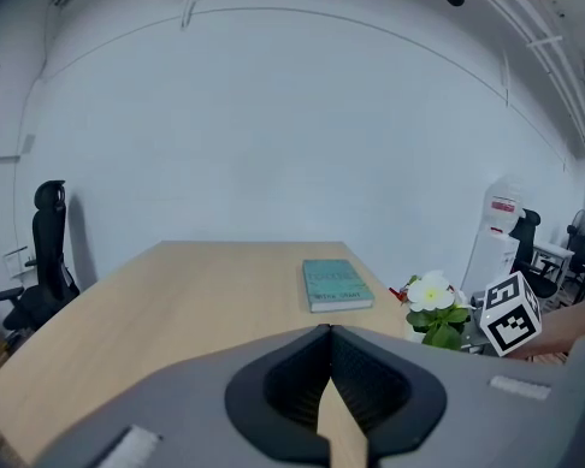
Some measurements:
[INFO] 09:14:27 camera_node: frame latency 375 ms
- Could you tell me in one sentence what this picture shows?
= A wide-angle view from behind a dark gripper shows a light wooden table with a teal book on it, a flowering plant and a marker cube off to the right, and office chairs and a water dispenser near white walls.
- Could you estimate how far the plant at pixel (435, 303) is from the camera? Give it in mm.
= 192
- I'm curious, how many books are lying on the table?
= There is one book on the table.
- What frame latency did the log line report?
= The log line reported a frame latency of 375 ms.
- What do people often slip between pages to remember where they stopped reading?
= A bookmark
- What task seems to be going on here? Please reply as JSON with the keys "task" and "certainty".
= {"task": "handling objects at a table with a gripper, possibly involving the book or the flowering plant", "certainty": "low"}
